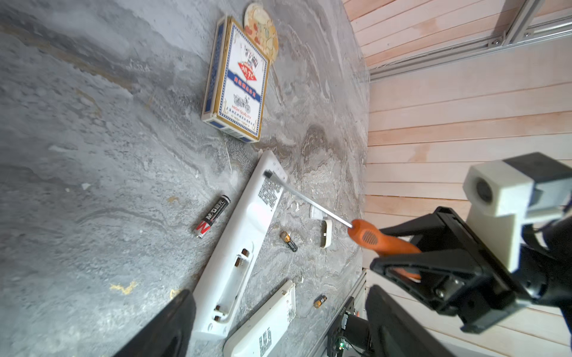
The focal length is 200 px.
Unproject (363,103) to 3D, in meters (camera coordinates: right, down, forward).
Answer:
(0.286, -0.258, 0.681)

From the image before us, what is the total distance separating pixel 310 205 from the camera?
363 millimetres

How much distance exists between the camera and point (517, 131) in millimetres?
590

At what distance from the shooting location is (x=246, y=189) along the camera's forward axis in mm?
216

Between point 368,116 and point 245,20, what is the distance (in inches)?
28.80

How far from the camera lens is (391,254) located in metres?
0.194

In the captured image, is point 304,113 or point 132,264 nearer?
point 132,264

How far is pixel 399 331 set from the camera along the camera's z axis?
0.226ft

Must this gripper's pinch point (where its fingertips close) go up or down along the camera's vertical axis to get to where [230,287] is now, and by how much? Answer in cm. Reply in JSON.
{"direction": "down", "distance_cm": 3.9}

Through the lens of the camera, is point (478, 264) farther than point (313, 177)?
No

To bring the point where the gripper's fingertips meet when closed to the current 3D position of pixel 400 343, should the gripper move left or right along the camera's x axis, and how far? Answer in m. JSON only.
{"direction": "right", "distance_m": 0.042}

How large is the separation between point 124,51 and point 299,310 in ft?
1.247

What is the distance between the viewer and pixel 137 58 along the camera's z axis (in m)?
0.136

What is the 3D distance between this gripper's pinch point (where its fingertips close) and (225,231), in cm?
11.5

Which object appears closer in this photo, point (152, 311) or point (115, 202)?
point (115, 202)

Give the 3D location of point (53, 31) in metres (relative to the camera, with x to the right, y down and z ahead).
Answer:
(-0.118, -0.075, 0.105)

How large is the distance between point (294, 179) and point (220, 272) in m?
0.175

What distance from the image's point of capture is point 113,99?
0.126m

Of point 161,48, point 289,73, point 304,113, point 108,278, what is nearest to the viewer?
point 108,278

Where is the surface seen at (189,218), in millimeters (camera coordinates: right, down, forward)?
(-77, 28, 171)

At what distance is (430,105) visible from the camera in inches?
27.74

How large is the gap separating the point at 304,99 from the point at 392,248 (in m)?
0.245

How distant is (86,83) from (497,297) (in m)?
0.329

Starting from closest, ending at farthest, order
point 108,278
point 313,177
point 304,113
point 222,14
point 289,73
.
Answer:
point 108,278, point 222,14, point 289,73, point 304,113, point 313,177

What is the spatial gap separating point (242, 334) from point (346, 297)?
1.533 feet

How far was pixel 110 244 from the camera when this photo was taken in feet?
0.417

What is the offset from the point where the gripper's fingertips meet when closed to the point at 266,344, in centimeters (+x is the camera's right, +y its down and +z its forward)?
(-1.5, 12.8, 14.5)
